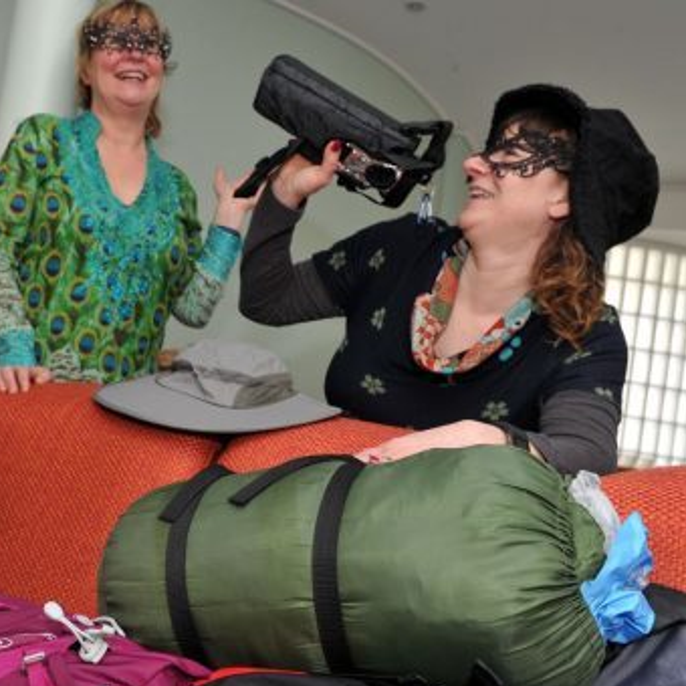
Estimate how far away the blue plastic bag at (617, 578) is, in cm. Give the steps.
Endpoints: (630, 513), (634, 641)
Physical size ≈ 14.2 cm
Size in pixels = √((634 - 630)² + (641 - 513)²) = 128 px
Focal length ≈ 1190 px
Distance = focal length · physical size / size in pixels = 1190 · 14.2 / 128 = 132.0 cm
